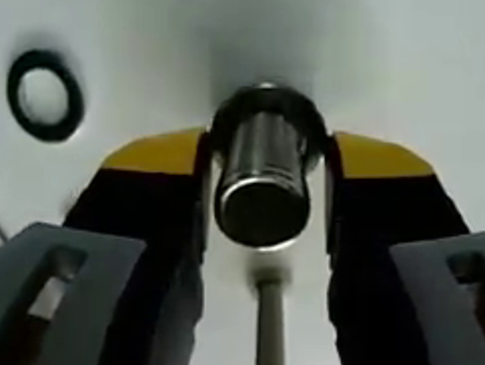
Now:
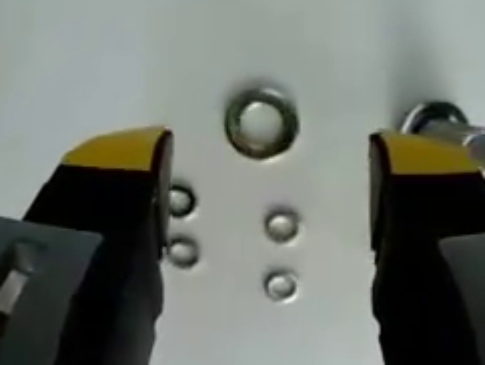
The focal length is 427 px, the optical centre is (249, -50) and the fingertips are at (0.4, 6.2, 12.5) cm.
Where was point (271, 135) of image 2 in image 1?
[56, 110]
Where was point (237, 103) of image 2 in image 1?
[17, 70]
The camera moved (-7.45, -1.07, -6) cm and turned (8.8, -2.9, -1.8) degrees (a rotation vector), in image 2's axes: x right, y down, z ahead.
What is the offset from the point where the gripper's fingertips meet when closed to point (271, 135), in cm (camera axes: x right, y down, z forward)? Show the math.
Match in image 1: (56, 110)
Lens distortion: too large to triangulate
Depth ≈ 18.9 cm
Right of the camera ≈ 1.0 cm
Down from the camera ≈ 8.8 cm
From the fingertips = (right, down, depth) − fingertips = (1.0, 8.8, 18.9) − (0.4, 6.2, 12.5) = (0.6, 2.6, 6.4) cm
Between the fingers? no
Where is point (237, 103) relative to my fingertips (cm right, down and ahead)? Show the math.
Match in image 1: (17, 70)
Lens distortion: too large to triangulate
Depth ≈ 19.5 cm
Right of the camera ≈ -0.6 cm
Down from the camera ≈ 7.3 cm
From the fingertips = (right, down, depth) − fingertips = (-0.6, 7.3, 19.5) − (0.4, 6.2, 12.5) = (-1.0, 1.1, 7.0) cm
Between the fingers? no
